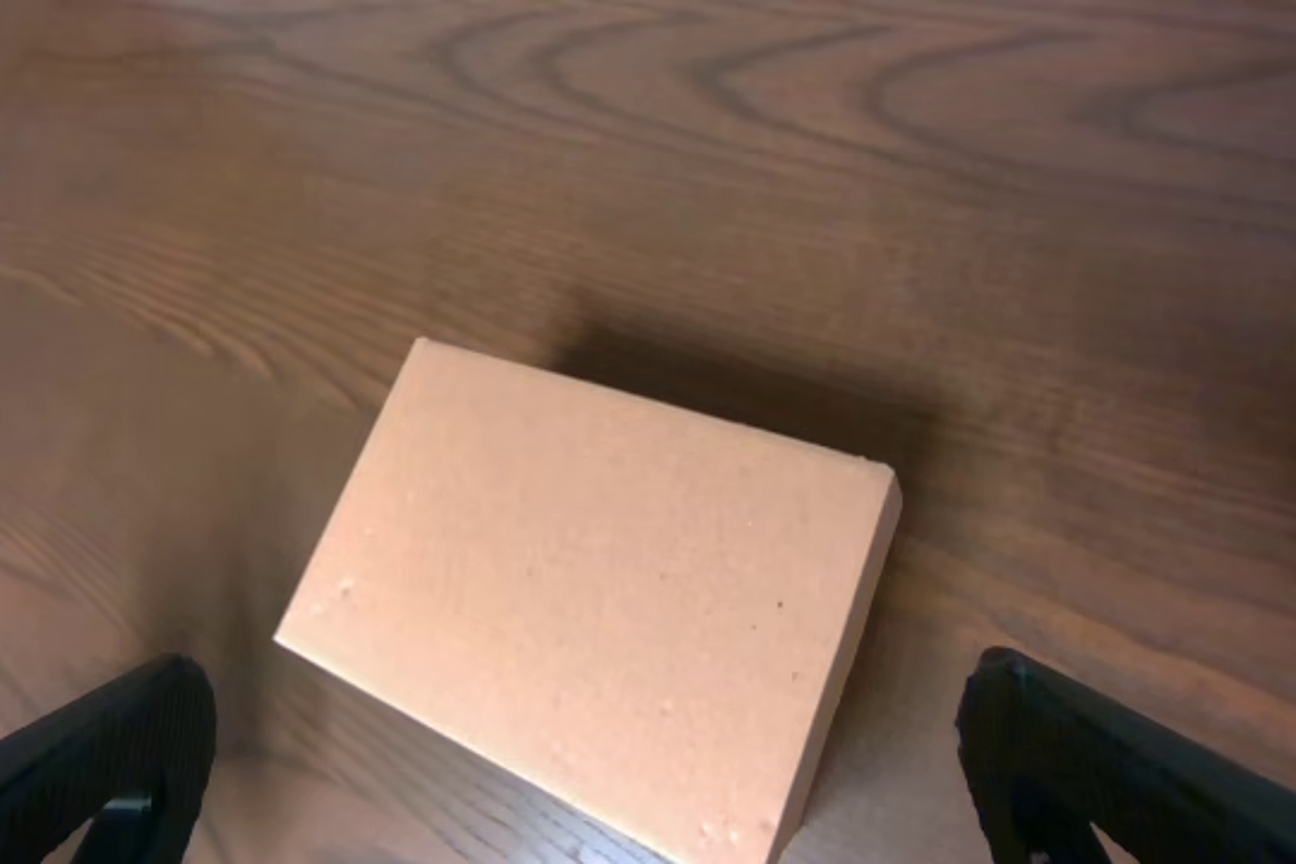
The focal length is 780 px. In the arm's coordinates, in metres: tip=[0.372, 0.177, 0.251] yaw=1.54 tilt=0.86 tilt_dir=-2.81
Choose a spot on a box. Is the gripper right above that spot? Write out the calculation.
Box: pixel (591, 579)
Going straight down, the gripper lands at: (779, 717)
Error right in the image: about -0.058 m
Error up in the image: about 0.044 m
Image right, in the arm's axes = (cos(yaw), sin(yaw)) = (cos(1.54), sin(1.54)) = (0.031, 1.000)
Image up, in the arm's axes = (-sin(yaw), cos(yaw)) = (-1.000, 0.031)
Move = error right * image right + error up * image up = -0.058 * (0.031, 1.000) + 0.044 * (-1.000, 0.031) = (-0.046, -0.057) m
Goal = tip + move = (0.372, 0.177) + (-0.046, -0.057) = (0.326, 0.120) m
Length of the move = sqrt((-0.046)^2 + (-0.057)^2) = 0.073 m
Lined up (within 0.02 m)? 0.073 >= 0.02, so no
